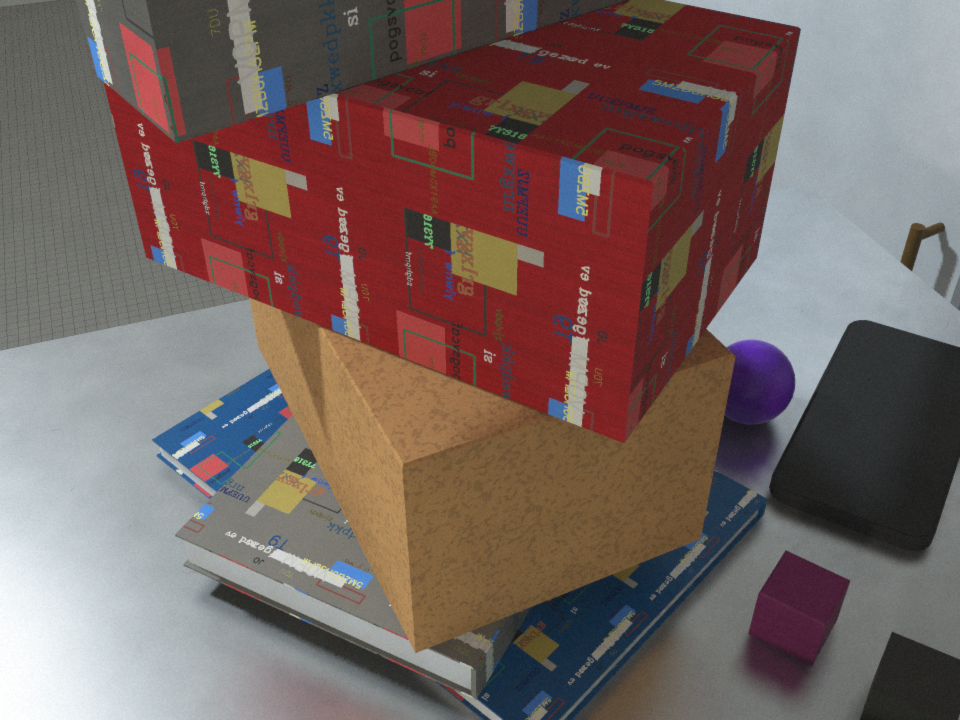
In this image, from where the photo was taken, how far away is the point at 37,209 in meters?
2.178

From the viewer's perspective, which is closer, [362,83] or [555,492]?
[362,83]

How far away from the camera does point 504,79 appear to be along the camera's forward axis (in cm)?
30.6

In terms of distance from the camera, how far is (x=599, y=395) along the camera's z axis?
0.309 metres

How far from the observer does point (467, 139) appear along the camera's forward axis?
0.282 m

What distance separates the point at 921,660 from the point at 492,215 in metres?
0.221

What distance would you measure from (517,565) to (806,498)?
156 mm

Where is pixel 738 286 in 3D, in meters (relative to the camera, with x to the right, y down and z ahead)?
(0.144, -0.041, 0.589)

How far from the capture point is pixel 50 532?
450mm

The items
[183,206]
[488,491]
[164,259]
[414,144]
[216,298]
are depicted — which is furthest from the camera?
[216,298]

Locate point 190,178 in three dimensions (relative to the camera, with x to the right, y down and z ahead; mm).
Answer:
(-97, -61, 353)

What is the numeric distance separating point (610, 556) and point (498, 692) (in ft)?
0.207

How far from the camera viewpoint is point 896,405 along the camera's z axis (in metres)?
0.499

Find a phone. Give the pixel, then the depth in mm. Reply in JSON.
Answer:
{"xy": [878, 437], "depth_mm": 482}

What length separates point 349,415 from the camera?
35.6 cm

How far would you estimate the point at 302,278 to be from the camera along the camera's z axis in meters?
0.351

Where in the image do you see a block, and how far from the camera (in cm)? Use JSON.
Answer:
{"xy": [798, 607], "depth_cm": 38.6}

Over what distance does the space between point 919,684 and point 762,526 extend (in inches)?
4.10

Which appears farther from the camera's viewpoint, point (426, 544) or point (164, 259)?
point (164, 259)
